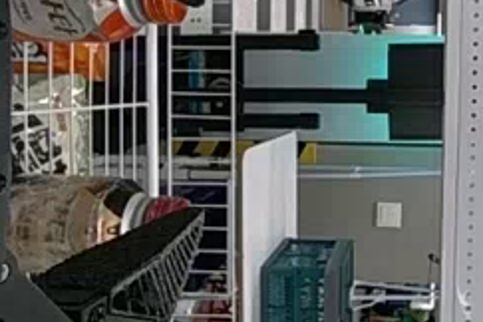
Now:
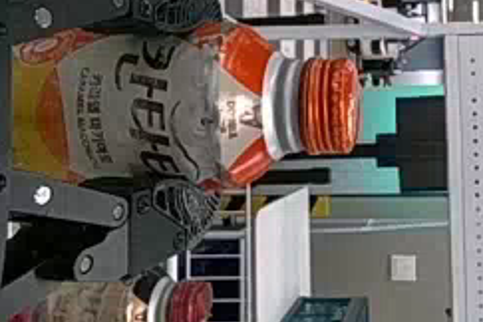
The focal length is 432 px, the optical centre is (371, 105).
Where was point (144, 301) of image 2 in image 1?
[116, 214]
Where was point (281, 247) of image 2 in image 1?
[268, 189]
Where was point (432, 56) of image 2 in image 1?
[426, 10]
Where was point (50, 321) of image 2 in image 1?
[14, 230]
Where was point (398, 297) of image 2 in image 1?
[383, 242]
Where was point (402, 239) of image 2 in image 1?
[389, 187]
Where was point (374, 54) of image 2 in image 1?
[367, 6]
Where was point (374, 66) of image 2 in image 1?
[366, 18]
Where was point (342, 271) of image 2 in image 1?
[328, 216]
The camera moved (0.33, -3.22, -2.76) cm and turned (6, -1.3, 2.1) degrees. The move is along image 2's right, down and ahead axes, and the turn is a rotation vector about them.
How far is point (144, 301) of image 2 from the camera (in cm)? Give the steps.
Same point in image 1: (116, 214)
Lens distortion: small
Without the rotation = (116, 214) rotated by (-6, 1.3, -2.1) degrees = (126, 271)
Parallax in y = 271 - 301 = -30 px
Pixels from centre = 271 - 105 = 166 px
Depth = (focal length * move down - pixels from centre * move ahead) / parallax = (432 * (-3.22) - 166 * (-2.76)) / (-30) = (-1391.04 - (-458.16)) / (-30) = -932.88 / (-30) = 31.1 cm
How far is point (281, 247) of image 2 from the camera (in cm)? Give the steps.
Same point in image 1: (268, 189)
Lens distortion: small
Without the rotation = (268, 189) rotated by (-6, 1.3, -2.1) degrees = (280, 240)
Parallax in y = 240 - 247 = -7 px, too small to triangulate
Estimated depth: about 135.8 cm
